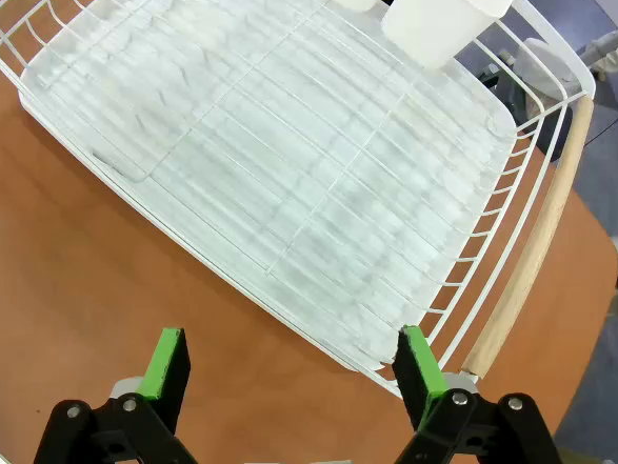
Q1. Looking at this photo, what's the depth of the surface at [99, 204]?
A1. Approximately 27.6 centimetres.

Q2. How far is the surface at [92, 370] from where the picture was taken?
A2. Approximately 25.8 centimetres.

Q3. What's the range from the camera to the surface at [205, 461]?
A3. Approximately 26.4 centimetres.

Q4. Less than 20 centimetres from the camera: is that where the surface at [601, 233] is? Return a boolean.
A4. False

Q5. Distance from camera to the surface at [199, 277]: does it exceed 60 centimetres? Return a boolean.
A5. False

